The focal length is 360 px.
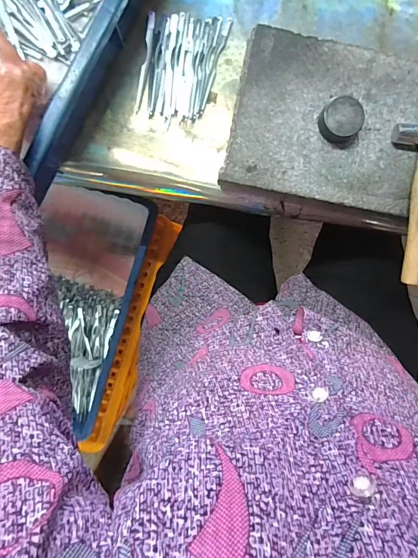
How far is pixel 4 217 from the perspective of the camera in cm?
27.7

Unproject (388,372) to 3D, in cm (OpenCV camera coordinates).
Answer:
(15.6, 8.0, 30.0)

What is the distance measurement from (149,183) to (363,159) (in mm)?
232

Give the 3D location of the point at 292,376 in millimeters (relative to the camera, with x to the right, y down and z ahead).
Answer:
(67, 77, 280)

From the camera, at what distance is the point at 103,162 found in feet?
1.320

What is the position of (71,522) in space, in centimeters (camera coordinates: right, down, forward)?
(-6.8, 12.2, 19.0)

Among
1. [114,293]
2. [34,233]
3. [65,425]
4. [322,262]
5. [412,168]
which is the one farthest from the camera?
[114,293]

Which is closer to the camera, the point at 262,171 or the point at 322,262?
the point at 262,171

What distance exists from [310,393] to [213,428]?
7.6cm

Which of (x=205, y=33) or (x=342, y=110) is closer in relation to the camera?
(x=342, y=110)

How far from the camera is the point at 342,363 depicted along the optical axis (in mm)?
306

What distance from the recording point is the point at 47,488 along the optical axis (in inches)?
7.50

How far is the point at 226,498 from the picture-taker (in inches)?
7.32

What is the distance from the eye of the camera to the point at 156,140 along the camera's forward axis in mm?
397

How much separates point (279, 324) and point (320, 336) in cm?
4.2

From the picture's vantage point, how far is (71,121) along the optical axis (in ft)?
1.269

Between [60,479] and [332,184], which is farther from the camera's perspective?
[332,184]

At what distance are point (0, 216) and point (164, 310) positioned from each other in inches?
8.83

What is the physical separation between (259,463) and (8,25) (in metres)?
0.472

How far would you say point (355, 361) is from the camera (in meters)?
0.309

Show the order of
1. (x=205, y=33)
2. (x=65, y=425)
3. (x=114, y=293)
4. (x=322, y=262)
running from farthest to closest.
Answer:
1. (x=114, y=293)
2. (x=322, y=262)
3. (x=205, y=33)
4. (x=65, y=425)

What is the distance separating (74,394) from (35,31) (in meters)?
0.541

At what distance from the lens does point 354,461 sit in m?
0.206
